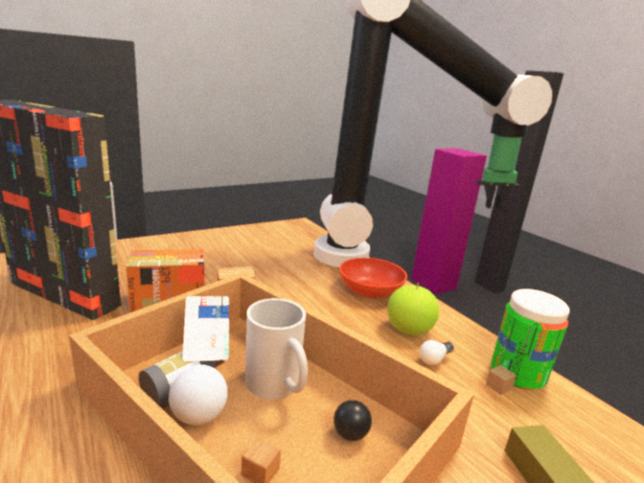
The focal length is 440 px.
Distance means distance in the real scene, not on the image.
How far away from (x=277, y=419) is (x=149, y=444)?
14.7cm

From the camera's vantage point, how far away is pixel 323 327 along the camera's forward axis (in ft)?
1.914

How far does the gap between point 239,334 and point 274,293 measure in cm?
8.7

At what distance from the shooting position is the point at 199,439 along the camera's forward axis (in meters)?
0.471

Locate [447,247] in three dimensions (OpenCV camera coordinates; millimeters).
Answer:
(637, 35, 2266)

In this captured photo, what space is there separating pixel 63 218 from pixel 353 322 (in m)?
0.465

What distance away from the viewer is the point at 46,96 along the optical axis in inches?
66.95

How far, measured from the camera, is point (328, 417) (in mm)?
520

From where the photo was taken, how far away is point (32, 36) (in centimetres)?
161.3

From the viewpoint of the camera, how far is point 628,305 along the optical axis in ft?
8.068

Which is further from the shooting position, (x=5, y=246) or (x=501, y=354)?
(x=5, y=246)

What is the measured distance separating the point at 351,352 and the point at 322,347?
49 mm

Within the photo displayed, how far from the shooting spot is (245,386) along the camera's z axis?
555 millimetres

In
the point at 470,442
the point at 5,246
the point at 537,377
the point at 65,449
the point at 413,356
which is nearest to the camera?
the point at 65,449

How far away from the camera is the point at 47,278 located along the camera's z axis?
2.239ft

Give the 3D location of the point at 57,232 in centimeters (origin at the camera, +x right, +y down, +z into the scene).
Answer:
(-38.9, -1.3, 63.5)

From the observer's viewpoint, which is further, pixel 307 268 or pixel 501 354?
pixel 307 268
